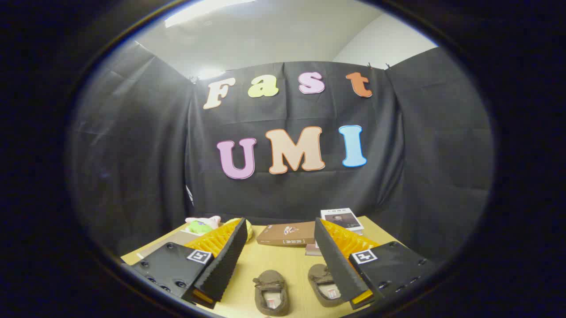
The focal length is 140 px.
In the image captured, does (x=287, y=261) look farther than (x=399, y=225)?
No

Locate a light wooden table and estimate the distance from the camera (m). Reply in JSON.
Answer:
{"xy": [287, 265], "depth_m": 0.418}

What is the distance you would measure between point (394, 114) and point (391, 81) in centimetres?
43.6

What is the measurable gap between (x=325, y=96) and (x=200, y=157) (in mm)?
1107

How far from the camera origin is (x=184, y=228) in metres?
0.640

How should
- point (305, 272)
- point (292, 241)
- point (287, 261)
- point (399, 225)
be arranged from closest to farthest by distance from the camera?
point (305, 272) → point (287, 261) → point (292, 241) → point (399, 225)

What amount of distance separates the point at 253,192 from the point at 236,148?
0.384 metres

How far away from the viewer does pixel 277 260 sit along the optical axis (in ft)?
1.488

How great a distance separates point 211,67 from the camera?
1.004 meters

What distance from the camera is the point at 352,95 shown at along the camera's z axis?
3.022 feet

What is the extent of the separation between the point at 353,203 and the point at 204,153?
1197 millimetres

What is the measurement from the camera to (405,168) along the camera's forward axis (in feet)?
2.816

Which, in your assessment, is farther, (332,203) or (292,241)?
(332,203)

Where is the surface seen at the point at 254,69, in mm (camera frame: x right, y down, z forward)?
(-275, -972, 994)

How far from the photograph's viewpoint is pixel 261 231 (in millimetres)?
724

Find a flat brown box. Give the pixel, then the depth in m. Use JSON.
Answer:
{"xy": [287, 234], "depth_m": 0.594}

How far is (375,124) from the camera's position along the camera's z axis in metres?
0.905

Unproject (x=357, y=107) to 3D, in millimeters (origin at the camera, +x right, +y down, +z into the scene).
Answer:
(542, -491, 919)

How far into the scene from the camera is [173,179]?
2.804 ft
